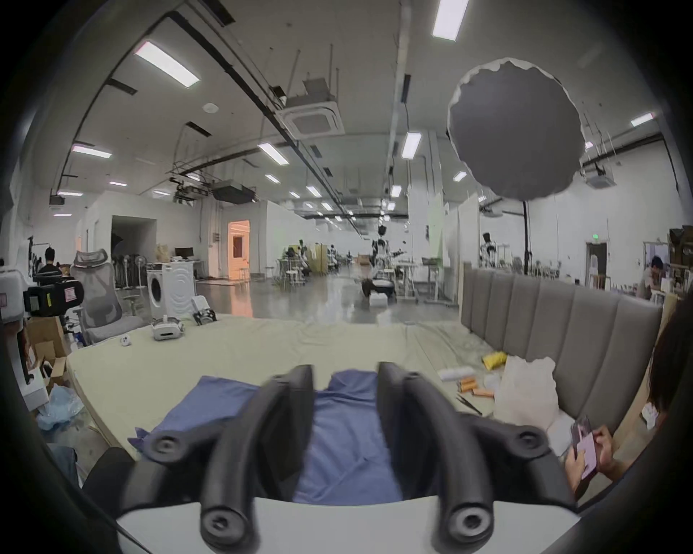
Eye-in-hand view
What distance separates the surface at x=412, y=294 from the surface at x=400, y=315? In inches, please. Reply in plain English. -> The distance from the surface at x=412, y=294 to the surface at x=400, y=315 is 60.5 in.
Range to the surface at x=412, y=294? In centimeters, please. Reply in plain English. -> The camera is separated from the surface at x=412, y=294 by 449.6 cm.
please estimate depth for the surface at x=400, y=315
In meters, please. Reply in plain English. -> Seen from the camera, the surface at x=400, y=315 lies at a depth of 3.117 m.
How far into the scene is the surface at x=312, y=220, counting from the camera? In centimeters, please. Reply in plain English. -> Relative to the camera, the surface at x=312, y=220 sits at a depth of 776.8 cm.
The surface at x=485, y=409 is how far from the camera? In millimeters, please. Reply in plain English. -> The surface at x=485, y=409 is at a depth of 418 mm.
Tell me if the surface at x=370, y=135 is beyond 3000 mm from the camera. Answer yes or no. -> Yes.
